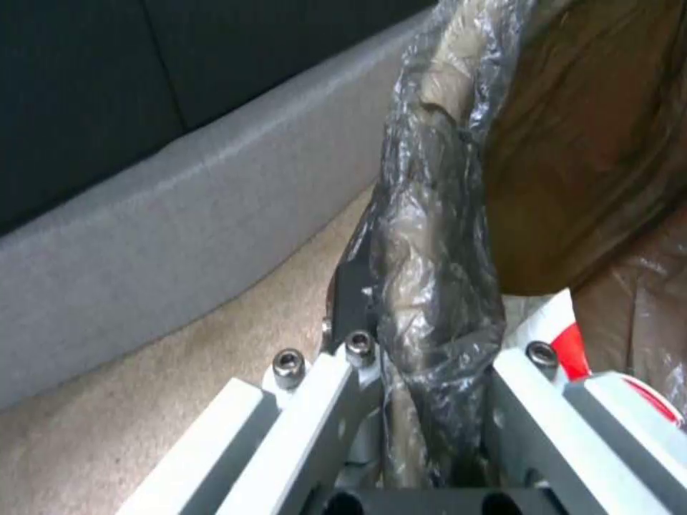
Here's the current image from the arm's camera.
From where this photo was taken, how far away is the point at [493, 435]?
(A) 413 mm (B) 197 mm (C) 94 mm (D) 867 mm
(C)
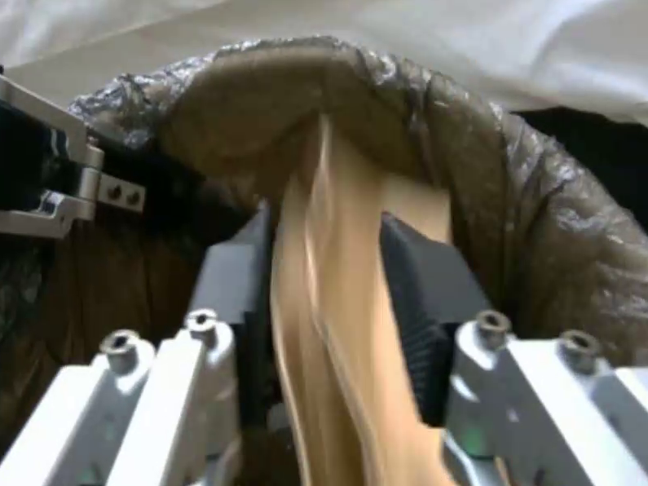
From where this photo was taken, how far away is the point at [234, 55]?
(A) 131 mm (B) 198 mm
(B)
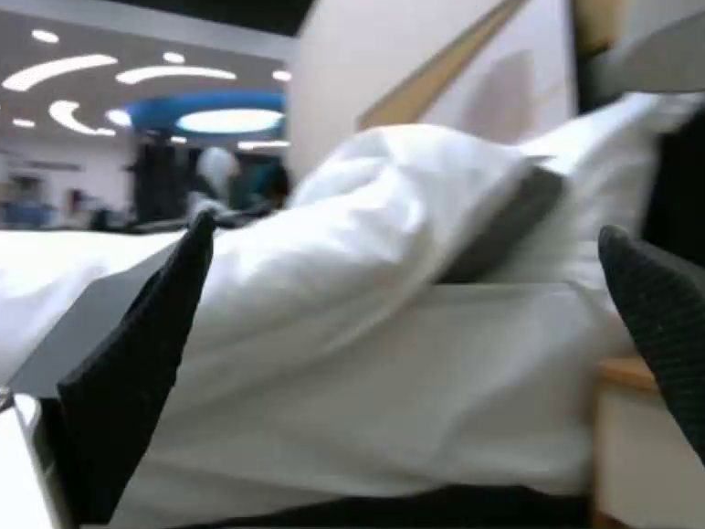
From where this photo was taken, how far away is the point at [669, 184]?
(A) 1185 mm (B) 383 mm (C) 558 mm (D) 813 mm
(D)
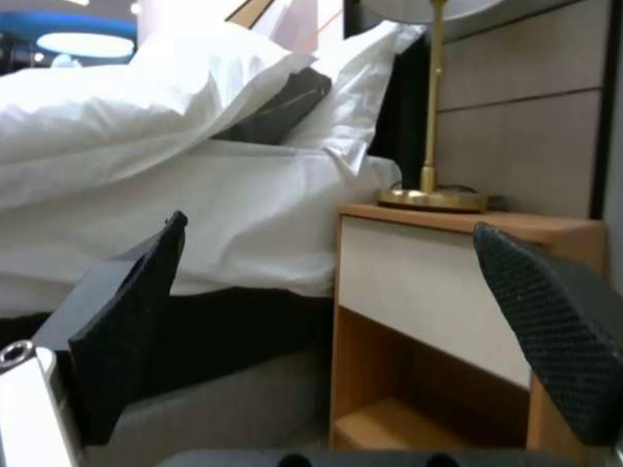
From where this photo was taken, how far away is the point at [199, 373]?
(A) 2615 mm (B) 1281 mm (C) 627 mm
(C)
